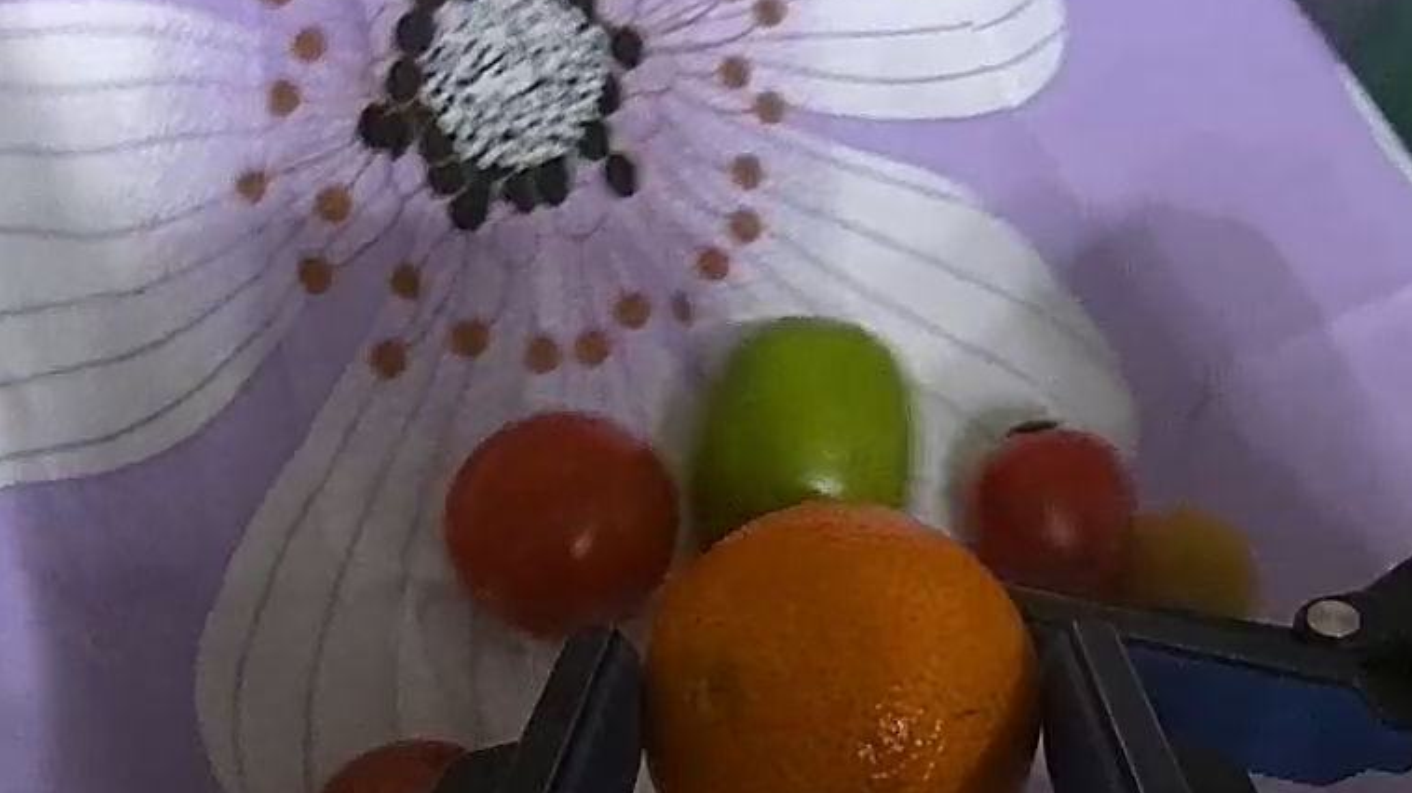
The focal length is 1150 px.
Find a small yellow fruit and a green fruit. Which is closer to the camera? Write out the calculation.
Small yellow fruit: pixel (1198, 563), depth: about 18.1 cm
Green fruit: pixel (807, 432), depth: about 15.6 cm
Compare the depths: 15.6 < 18.1
Closer: green fruit
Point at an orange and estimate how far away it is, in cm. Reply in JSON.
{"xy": [844, 702], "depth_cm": 10.7}
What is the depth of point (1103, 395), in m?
0.208
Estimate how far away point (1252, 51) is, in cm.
24.7
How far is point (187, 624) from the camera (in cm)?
12.3
